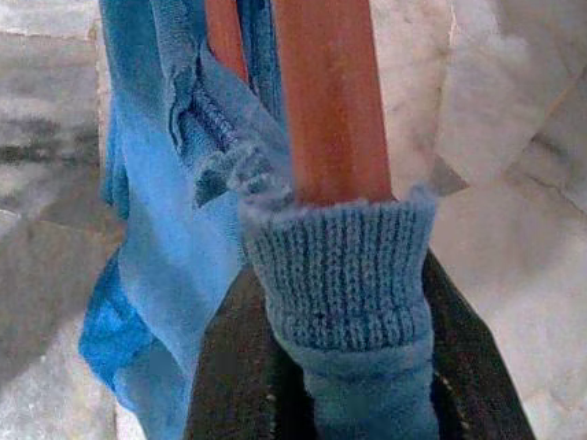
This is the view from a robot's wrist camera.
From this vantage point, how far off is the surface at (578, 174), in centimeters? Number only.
76.2

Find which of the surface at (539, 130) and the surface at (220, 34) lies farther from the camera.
surface at (539, 130)

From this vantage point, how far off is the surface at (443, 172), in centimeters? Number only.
72.3

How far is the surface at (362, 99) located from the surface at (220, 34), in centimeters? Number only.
7.2

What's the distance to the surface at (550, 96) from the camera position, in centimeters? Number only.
76.4

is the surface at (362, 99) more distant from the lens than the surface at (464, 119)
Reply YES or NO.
NO

